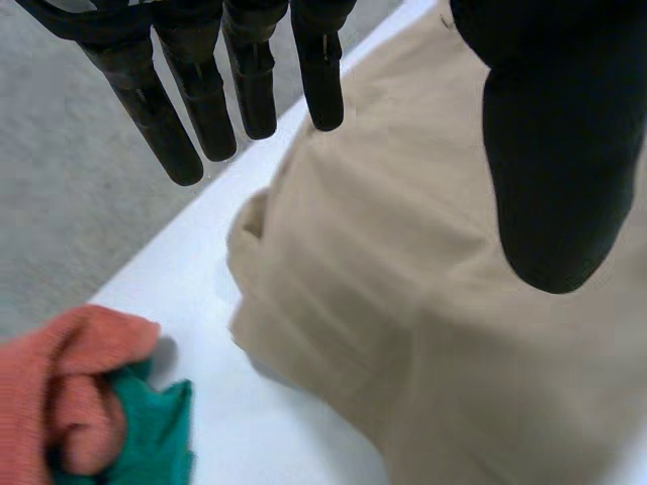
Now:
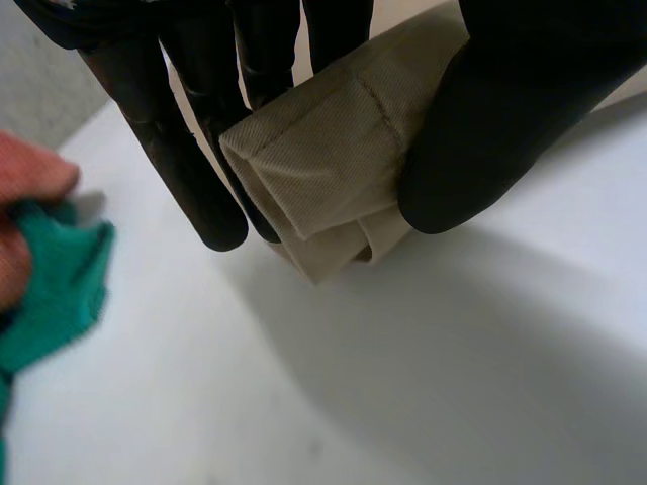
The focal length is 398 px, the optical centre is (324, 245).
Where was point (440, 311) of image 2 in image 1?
out of view
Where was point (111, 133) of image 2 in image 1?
[171, 269]
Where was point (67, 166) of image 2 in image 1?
[152, 328]
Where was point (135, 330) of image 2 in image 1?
out of view
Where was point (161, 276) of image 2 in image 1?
[245, 447]
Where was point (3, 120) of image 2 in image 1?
[74, 253]
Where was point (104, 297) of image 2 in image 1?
[192, 461]
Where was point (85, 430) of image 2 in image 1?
out of view
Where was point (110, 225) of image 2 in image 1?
[189, 384]
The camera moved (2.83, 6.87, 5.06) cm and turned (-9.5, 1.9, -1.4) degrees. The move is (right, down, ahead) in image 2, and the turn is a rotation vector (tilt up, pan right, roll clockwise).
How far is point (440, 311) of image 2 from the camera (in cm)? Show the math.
In image 1: out of view, so can't triangulate
Depth by eye ~ 13.0 cm
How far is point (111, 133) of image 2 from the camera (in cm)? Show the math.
In image 1: (171, 269)
Lens distortion: small
Without the rotation = (171, 269) rotated by (9.5, -1.9, 1.4) degrees = (155, 199)
Shift in y = 199 - 133 = 66 px
Pixels from centre = 199 - 245 = -46 px
Depth = (focal length * move down - pixels from centre * move ahead) / shift = (398 * 6.87 - (-46) * 5.06) / 66 = (2734.26 - (-232.76)) / 66 = 2967.02 / 66 = 45.0 cm
